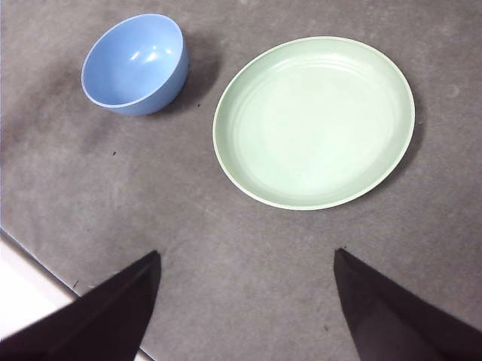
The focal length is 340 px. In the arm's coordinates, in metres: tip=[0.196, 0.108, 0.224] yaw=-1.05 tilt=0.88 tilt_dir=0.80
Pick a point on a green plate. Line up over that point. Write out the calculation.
Green plate: at (315, 118)
Going straight down, the gripper lands at: (319, 314)
Gap right in the image ~ 0.014 m
Gap up in the image ~ 0.195 m
Image right, in the arm's axes = (cos(yaw), sin(yaw)) = (cos(-1.05), sin(-1.05)) = (0.498, -0.867)
Image up, in the arm's axes = (-sin(yaw), cos(yaw)) = (0.867, 0.498)
Move = gap right * image right + gap up * image up = 0.014 * (0.498, -0.867) + 0.195 * (0.867, 0.498) = (0.176, 0.085) m
Goal = tip + move = (0.196, 0.108) + (0.176, 0.085) = (0.372, 0.193) m
Distance to move = sqrt(0.176**2 + 0.085**2) = 0.195 m
Lined up already (within 0.02 m)? 0.195 >= 0.02, so no
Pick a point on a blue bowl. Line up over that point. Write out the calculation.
Blue bowl: at (134, 69)
Going straight down, the gripper lands at: (319, 314)
Gap right in the image ~ -0.213 m
Gap up in the image ~ 0.304 m
Image right, in the arm's axes = (cos(yaw), sin(yaw)) = (cos(-1.05), sin(-1.05)) = (0.498, -0.867)
Image up, in the arm's axes = (-sin(yaw), cos(yaw)) = (0.867, 0.498)
Move = gap right * image right + gap up * image up = -0.213 * (0.498, -0.867) + 0.304 * (0.867, 0.498) = (0.157, 0.336) m
Goal = tip + move = (0.196, 0.108) + (0.157, 0.336) = (0.353, 0.444) m
Distance to move = sqrt(0.157**2 + 0.336**2) = 0.371 m
Lined up already (within 0.02 m)? 0.371 >= 0.02, so no
